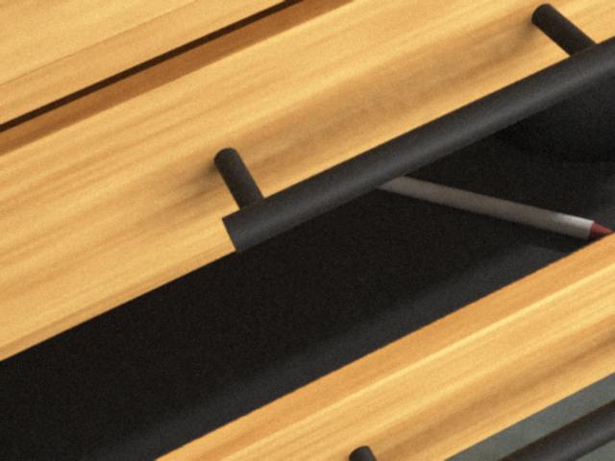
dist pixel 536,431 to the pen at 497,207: 4.4 inches.
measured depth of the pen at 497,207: 15.3 inches.
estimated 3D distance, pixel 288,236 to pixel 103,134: 6.7 inches.
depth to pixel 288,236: 16.2 inches.
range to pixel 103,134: 9.9 inches.
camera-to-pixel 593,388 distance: 16.9 inches.
